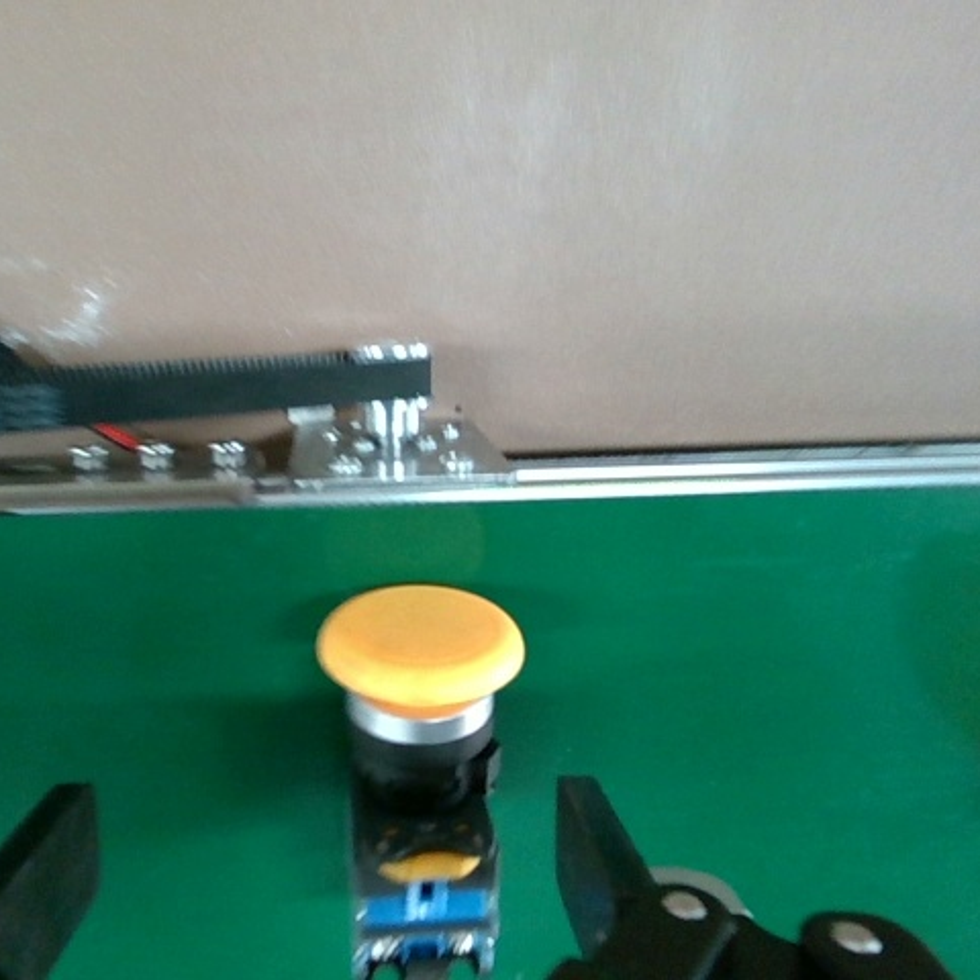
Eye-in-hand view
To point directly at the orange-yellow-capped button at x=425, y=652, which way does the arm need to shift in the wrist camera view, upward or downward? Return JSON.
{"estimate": "up"}
